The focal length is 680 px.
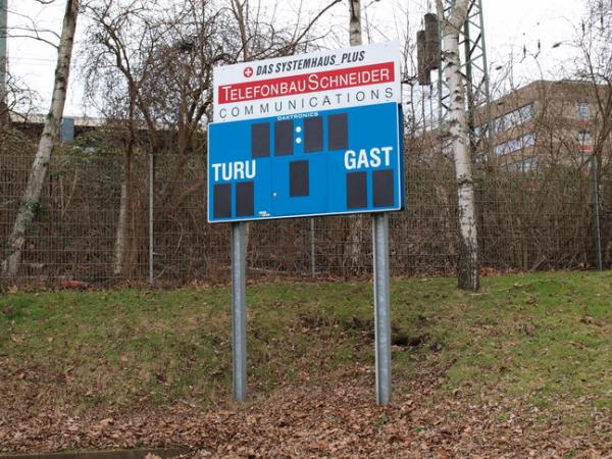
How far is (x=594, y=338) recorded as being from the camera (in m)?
9.61

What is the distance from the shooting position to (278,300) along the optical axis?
12633 millimetres

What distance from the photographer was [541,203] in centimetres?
1529

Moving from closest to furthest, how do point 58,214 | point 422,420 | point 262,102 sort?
point 422,420 < point 262,102 < point 58,214

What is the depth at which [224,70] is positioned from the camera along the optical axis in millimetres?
9875

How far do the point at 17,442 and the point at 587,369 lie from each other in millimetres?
7078

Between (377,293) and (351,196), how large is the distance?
133 centimetres

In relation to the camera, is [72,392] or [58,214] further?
[58,214]

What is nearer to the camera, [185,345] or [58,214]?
[185,345]

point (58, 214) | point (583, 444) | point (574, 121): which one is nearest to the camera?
point (583, 444)

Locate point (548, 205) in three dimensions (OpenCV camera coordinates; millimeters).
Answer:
(5476, -542, 15328)

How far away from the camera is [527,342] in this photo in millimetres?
9750

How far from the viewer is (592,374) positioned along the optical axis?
326 inches

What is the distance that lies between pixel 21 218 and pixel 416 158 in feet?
27.4

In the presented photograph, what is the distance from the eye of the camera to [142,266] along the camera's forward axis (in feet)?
44.4

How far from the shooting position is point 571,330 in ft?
32.7

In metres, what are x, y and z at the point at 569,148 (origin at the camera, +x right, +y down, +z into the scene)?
(6.84, -2.10, 17.59)

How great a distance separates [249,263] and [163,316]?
8.88 ft

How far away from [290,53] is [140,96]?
3.78 m

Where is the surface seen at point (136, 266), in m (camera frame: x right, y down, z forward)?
(-3.39, 0.74, 13.52)

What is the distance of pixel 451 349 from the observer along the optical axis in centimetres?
1008

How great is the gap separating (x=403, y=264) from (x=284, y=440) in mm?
6826

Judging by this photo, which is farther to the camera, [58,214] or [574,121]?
[574,121]
